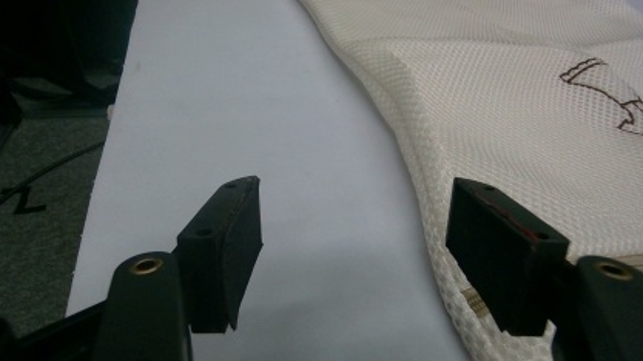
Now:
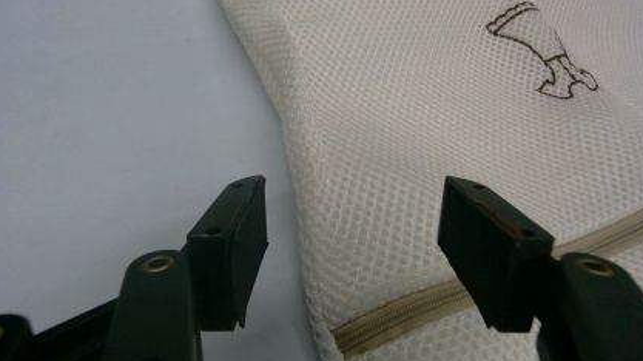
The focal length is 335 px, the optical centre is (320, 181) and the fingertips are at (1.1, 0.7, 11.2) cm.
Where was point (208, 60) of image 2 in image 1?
[324, 86]
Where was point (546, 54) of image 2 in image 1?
[621, 99]
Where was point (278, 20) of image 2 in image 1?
[391, 54]
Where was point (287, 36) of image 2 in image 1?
[400, 65]
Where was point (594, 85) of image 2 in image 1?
out of view
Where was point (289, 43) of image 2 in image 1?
[402, 71]
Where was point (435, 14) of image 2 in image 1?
[515, 63]
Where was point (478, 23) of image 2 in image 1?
[552, 73]
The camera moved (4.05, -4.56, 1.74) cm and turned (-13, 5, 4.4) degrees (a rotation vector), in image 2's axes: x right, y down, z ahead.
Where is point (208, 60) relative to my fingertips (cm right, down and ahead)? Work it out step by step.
Match in image 1: (324, 86)
Lens distortion: small
Corrected for the turn = (324, 86) rotated by (13, -5, -4.4) degrees = (282, -3)
Disparity in x = 282 - 208 = 74 px
Pixels from centre = 282 - 320 = -38 px
Depth = (focal length * move right - pixels from centre * move ahead) / disparity = (335 * 4.05 - (-38) * 1.74) / 74 = (1356.75 - (-66.12)) / 74 = 1422.87 / 74 = 19.2 cm
Right of the camera = (x - centre x) * depth / focal length = (208 - 320) * 19.2 / 335 = -6.4 cm
Down from the camera = (y - centre y) * depth / focal length = (60 - 181) * 19.2 / 335 = -6.9 cm
From the fingertips = (right, down, depth) - fingertips = (-6.4, -6.9, 19.2) - (1.1, 0.7, 11.2) = (-7.5, -7.6, 8.0) cm
Would closing now pinch that exact spot? no
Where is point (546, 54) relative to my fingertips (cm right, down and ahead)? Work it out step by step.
Match in image 1: (621, 99)
Lens distortion: small
Corrected for the turn = (621, 99) rotated by (13, -5, -4.4) degrees = (586, -1)
Disparity in y = -1 - 54 = -55 px
Pixels from centre = -1 - 181 = -182 px
Depth = (focal length * move down - pixels from centre * move ahead) / disparity = (335 * (-4.56) - (-182) * 1.74) / (-55) = (-1527.6 - (-316.68)) / (-55) = -1210.92 / (-55) = 22.0 cm
Right of the camera ~ 15.1 cm
Down from the camera ~ -8.4 cm
From the fingertips = (right, down, depth) - fingertips = (15.1, -8.4, 22.0) - (1.1, 0.7, 11.2) = (14.0, -9.1, 10.8) cm
Would closing now pinch that exact spot? no
